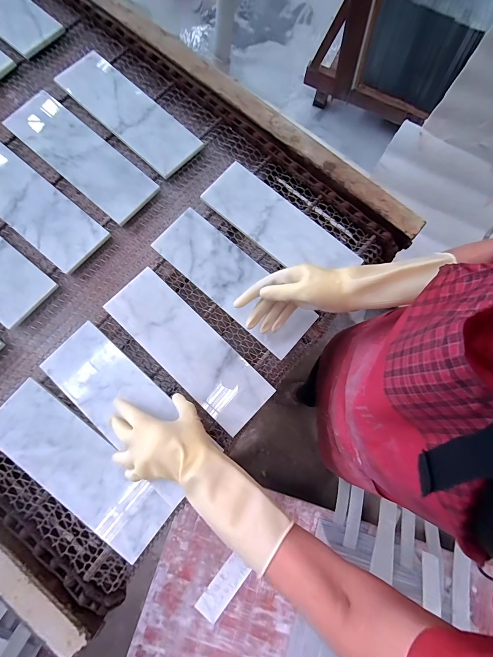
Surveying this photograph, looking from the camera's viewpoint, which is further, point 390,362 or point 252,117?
point 252,117

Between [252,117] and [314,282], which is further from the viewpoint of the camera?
[252,117]

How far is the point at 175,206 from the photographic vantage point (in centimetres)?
56.5

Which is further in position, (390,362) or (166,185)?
(166,185)

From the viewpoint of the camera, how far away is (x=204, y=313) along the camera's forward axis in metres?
0.528

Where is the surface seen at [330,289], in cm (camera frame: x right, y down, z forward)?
(11.1, -5.1, 38.6)

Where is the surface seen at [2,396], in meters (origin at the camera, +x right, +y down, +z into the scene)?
(-0.407, 0.113, 0.486)

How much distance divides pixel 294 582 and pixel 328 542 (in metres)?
0.720

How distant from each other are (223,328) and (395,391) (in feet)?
1.074

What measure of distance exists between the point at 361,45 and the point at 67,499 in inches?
88.49

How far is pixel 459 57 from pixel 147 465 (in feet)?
8.029

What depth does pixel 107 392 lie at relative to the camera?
462 mm

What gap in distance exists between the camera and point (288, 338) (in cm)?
50.7

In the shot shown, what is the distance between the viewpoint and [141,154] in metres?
0.574

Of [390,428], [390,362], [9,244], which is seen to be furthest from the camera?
[9,244]

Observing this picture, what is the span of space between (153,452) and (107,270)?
339 mm

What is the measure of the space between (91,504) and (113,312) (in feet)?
0.992

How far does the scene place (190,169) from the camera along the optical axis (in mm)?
585

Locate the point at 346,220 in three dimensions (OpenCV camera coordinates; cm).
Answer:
(19.9, -21.5, 58.0)

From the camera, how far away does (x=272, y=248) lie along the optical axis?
1.779ft

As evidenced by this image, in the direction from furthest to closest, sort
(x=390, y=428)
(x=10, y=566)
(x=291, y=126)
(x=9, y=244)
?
1. (x=291, y=126)
2. (x=9, y=244)
3. (x=10, y=566)
4. (x=390, y=428)

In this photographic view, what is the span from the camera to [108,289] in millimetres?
529

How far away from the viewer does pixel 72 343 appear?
1.603 ft
